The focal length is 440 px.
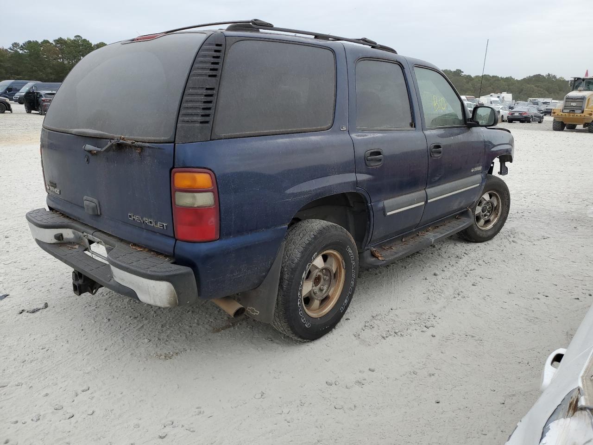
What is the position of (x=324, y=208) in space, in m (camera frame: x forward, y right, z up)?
(3.34, 0.21, 0.11)

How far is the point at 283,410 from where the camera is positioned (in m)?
2.50

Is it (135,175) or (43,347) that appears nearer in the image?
(135,175)

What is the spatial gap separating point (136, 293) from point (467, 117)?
366 cm

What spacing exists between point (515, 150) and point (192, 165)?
1352 centimetres

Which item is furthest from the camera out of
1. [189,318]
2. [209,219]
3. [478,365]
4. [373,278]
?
[373,278]

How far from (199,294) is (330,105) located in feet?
5.08

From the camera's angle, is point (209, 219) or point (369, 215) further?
point (369, 215)

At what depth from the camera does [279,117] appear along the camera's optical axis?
2744 mm

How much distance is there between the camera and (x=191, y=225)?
2379 mm

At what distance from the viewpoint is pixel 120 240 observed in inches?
110

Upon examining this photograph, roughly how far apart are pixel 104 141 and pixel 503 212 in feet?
14.8

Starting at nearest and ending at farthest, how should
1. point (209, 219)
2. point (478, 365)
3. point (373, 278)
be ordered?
point (209, 219)
point (478, 365)
point (373, 278)

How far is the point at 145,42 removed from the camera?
2844 mm

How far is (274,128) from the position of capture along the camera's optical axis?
8.87 ft

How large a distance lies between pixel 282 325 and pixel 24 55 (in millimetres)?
67509

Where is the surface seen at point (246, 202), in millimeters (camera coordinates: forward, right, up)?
(2498, -283, 113)

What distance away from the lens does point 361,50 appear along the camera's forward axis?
3.39m

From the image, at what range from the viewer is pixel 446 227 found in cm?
454

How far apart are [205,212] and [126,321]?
4.98 feet

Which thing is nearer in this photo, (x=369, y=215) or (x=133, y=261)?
(x=133, y=261)

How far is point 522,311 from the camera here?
360cm

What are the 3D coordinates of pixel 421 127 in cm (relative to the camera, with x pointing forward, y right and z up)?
(384, 108, 82)
